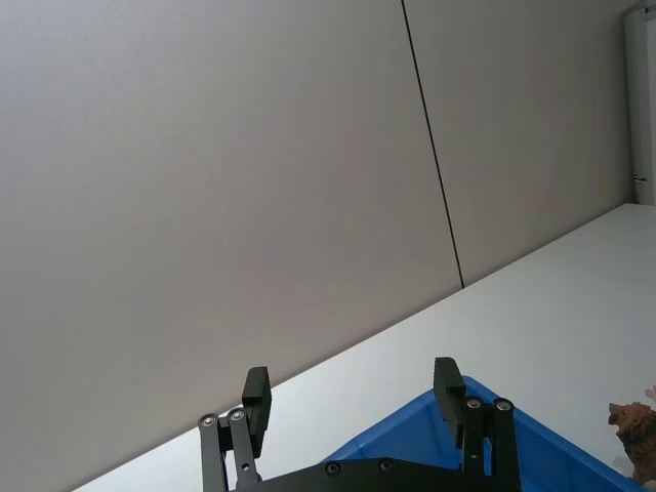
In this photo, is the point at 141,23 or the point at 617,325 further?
the point at 617,325

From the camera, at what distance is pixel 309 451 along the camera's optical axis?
445mm

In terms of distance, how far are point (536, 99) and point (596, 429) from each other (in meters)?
0.527

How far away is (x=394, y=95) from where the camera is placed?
0.580 meters

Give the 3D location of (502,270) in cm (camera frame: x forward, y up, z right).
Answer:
(70.0, -5.3, 30.1)

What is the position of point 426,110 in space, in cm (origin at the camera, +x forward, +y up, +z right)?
(60.5, 19.5, 14.6)

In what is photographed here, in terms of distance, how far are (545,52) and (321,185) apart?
455 mm

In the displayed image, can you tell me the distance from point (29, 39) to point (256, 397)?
0.455 m

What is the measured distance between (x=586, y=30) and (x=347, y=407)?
0.736 m

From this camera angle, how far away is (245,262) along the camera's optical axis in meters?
0.535

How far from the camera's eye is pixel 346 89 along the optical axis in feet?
1.806

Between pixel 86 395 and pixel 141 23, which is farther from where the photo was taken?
pixel 86 395

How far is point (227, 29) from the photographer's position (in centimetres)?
47.9

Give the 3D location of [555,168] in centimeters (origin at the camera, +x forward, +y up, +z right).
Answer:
(72.6, 12.9, 40.8)

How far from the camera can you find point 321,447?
446 millimetres

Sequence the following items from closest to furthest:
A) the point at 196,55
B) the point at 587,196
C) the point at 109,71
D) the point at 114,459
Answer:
the point at 109,71 < the point at 196,55 < the point at 114,459 < the point at 587,196

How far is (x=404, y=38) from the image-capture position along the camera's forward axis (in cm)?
57.1

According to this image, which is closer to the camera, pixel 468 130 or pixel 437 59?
pixel 437 59

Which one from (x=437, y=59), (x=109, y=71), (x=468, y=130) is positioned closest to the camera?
(x=109, y=71)

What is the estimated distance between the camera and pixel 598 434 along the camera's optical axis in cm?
36.5

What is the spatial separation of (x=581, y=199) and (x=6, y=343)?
919mm

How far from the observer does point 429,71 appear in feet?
1.949

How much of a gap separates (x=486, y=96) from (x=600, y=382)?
0.439 meters
